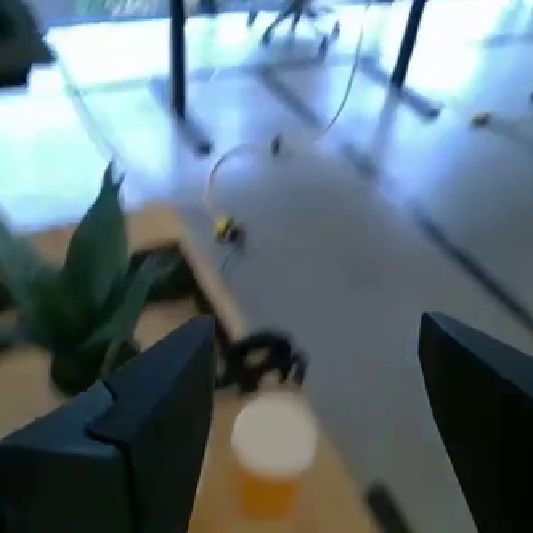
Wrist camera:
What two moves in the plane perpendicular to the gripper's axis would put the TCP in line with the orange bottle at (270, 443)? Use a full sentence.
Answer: Getting the TCP in line with the orange bottle at (270, 443) takes 1.4cm to the left and 13.8cm down.
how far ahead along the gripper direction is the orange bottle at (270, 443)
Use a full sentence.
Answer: To be level with the orange bottle at (270, 443), the gripper must still advance 12.3cm.
